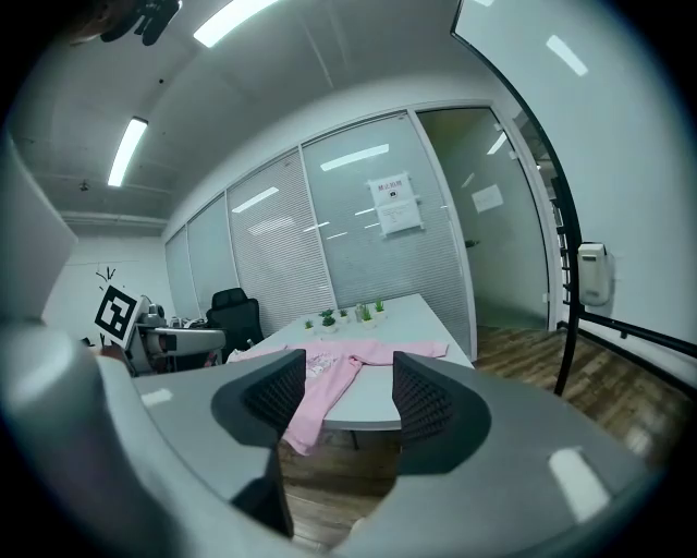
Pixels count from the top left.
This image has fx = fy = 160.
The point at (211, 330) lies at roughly 169 mm from the camera.
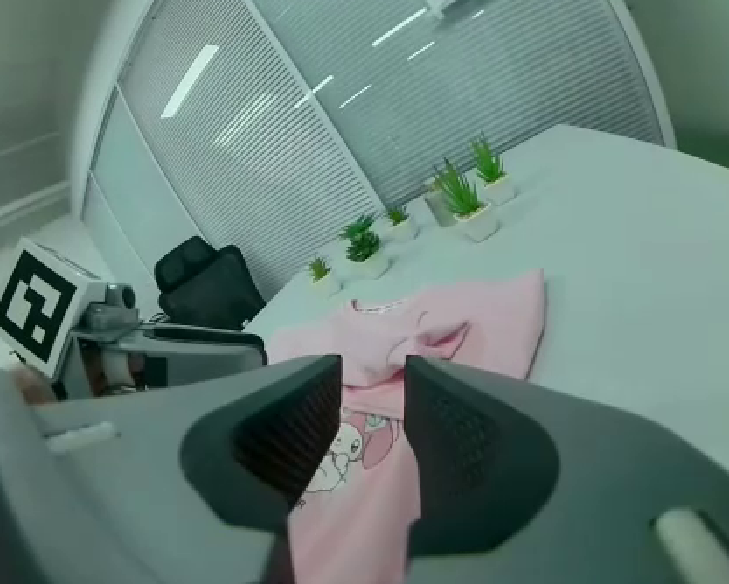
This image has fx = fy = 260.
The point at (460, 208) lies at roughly 376 mm from the camera.
